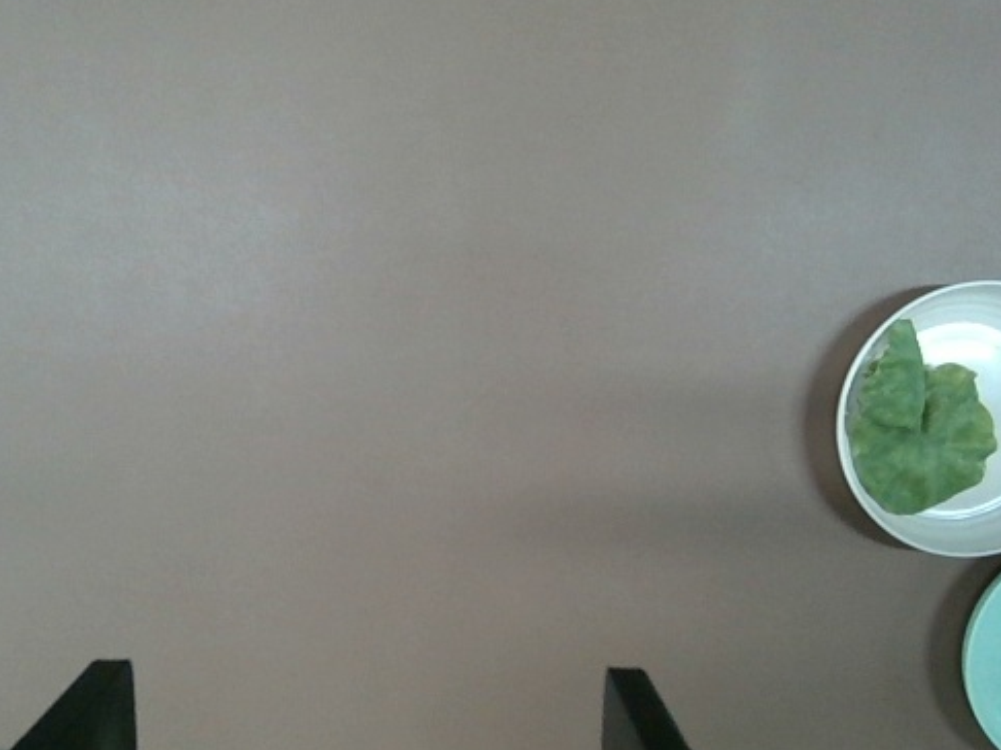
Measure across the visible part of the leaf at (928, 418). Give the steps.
True span ≈ 11.3 cm
Edge pixels: (880, 503), (959, 366)
Apparent span = √((959 - 880)² + (503 - 366)²) = 158 px
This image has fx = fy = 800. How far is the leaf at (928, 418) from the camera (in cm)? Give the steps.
Depth = focal length · true span / apparent span = 800 · 11.3 / 158 = 57.2 cm
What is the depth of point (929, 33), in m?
0.553
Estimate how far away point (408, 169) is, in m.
0.570
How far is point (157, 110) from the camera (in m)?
0.566
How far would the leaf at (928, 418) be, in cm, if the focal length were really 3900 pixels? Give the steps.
Depth = focal length · true span / apparent span = 3900 · 11.3 / 158 = 278.9 cm
